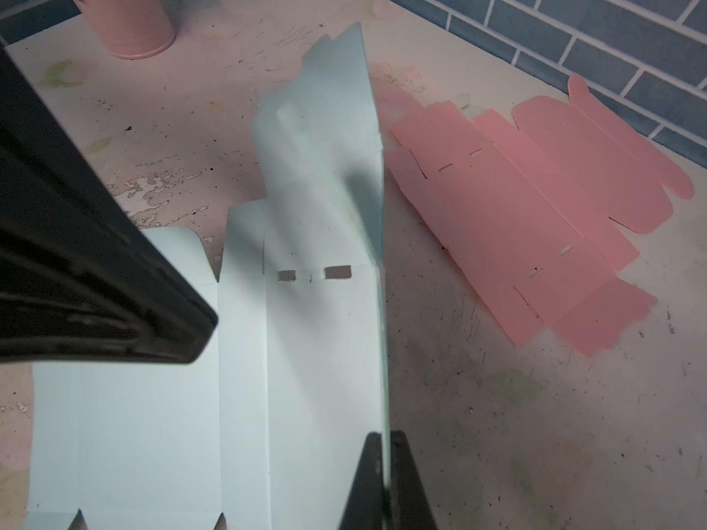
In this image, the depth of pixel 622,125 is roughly 367 millimeters.
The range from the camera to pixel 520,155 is 349 millimeters.
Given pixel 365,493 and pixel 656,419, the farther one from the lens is pixel 656,419.
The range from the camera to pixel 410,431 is 231 millimeters.
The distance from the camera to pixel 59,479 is 202 millimeters.
